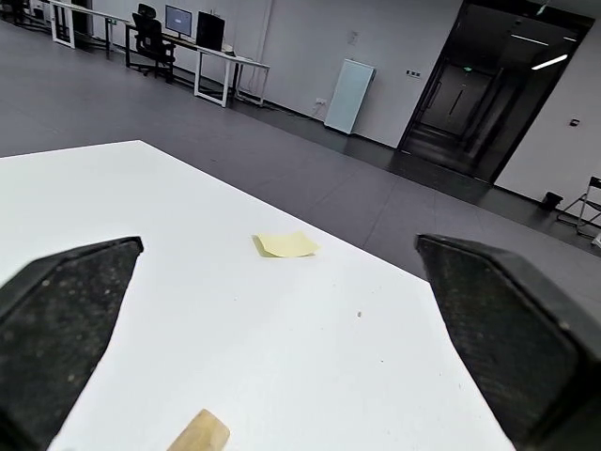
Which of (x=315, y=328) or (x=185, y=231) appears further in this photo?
(x=185, y=231)

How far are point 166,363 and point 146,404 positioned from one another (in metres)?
0.031

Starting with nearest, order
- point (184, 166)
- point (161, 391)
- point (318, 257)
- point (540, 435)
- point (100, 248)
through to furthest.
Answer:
point (540, 435), point (100, 248), point (161, 391), point (318, 257), point (184, 166)

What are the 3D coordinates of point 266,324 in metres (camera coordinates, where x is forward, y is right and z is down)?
(0.268, -0.025, 0.087)

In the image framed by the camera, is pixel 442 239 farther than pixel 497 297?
Yes

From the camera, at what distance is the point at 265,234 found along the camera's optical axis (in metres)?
0.401

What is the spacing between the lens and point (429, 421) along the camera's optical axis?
0.232 m

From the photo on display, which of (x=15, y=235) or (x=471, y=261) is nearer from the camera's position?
(x=471, y=261)

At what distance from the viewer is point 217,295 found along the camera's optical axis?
0.926ft

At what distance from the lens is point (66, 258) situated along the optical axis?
0.065 meters

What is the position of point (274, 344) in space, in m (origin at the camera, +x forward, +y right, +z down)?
(0.253, -0.016, 0.099)

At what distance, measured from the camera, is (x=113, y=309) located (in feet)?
0.268

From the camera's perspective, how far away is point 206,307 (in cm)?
26.6

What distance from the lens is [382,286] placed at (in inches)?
14.83

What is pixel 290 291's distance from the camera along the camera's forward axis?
317mm

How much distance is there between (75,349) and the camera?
6.6 centimetres

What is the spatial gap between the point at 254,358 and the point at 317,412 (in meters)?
0.064

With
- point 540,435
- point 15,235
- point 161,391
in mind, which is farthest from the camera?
point 15,235

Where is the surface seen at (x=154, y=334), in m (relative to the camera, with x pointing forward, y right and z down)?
(0.229, -0.111, 0.081)

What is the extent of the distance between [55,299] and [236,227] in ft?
1.117

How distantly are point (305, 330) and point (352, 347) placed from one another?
1.89 inches

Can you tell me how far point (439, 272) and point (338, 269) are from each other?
0.302 m

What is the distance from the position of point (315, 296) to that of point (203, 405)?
0.161 metres
